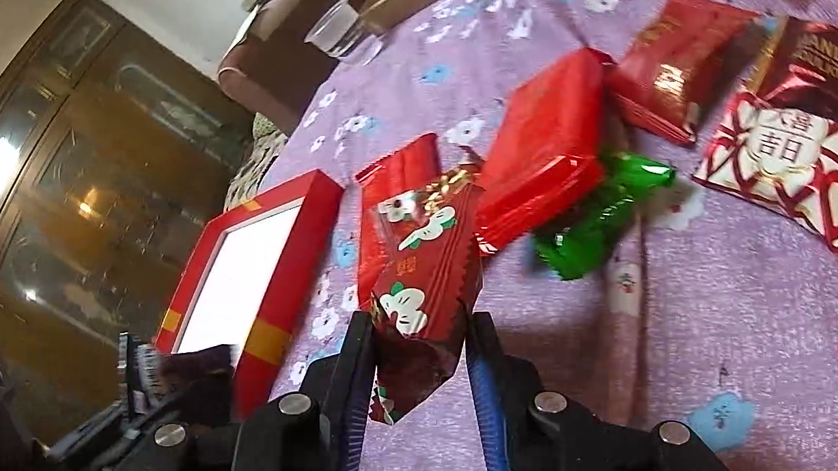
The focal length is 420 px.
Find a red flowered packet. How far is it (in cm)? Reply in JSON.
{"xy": [427, 287], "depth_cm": 11.2}
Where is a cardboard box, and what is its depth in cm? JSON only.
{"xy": [386, 9], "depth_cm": 48.2}
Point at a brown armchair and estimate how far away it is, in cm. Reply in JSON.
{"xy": [272, 71], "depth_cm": 135.0}
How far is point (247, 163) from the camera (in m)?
2.779
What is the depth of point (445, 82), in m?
0.299
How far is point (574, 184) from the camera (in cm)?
12.7
